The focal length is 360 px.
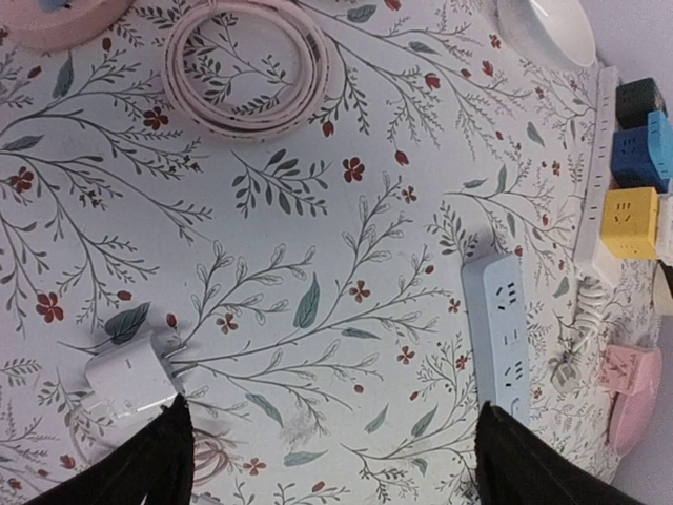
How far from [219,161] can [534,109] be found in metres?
0.301

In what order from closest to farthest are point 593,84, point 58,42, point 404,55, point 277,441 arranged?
point 58,42, point 277,441, point 404,55, point 593,84

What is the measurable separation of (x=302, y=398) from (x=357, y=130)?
17.9 cm

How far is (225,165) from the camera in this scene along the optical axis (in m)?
0.199

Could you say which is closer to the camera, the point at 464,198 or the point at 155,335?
the point at 155,335

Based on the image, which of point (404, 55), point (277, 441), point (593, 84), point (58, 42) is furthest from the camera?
point (593, 84)

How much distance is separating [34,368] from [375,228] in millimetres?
239

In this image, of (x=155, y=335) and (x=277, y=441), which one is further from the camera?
(x=277, y=441)

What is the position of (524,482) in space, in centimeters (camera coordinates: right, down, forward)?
(4.4, 5.4, 6.3)

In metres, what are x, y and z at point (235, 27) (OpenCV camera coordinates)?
(-0.064, -0.142, 0.196)

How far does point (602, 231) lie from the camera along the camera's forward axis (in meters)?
0.311

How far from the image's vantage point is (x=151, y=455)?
6.8 cm

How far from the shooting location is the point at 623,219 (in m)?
0.294

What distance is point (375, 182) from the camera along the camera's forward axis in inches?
9.28

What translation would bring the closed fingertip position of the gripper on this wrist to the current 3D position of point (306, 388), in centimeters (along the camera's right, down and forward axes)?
(-1.8, 4.0, 12.7)

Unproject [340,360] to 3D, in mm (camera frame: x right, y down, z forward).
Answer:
(4, 74, 229)

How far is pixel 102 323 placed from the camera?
173 mm

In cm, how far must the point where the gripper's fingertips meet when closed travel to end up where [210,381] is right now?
13.1

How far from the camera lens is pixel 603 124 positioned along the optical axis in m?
0.337

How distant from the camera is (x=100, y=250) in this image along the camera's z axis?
17.2cm

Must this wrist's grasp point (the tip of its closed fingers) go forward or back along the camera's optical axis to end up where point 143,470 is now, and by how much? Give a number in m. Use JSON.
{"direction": "back", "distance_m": 0.031}

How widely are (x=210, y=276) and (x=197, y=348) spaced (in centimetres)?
4.4

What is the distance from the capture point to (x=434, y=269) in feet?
0.839

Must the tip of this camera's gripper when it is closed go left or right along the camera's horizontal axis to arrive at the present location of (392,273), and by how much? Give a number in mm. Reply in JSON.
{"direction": "right", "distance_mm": 40}

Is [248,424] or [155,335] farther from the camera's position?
[248,424]

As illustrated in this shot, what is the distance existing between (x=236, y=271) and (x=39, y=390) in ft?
0.493

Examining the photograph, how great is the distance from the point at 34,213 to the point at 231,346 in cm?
14.4
